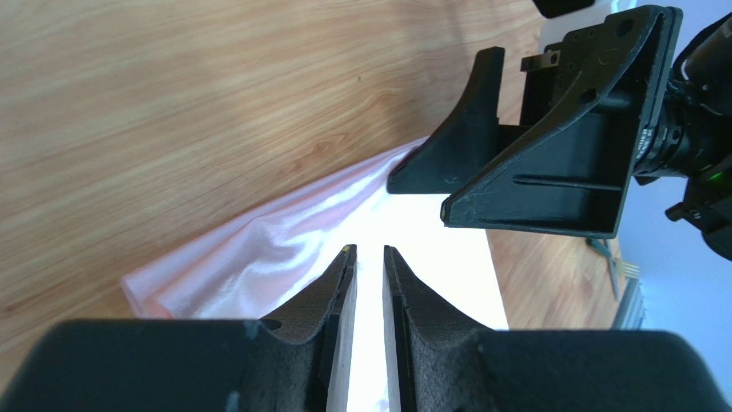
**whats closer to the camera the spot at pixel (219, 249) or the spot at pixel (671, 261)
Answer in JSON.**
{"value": "spot at pixel (219, 249)"}

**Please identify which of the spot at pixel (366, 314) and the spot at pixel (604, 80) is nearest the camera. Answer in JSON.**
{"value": "spot at pixel (604, 80)"}

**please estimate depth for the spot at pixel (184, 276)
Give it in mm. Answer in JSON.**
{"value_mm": 162}

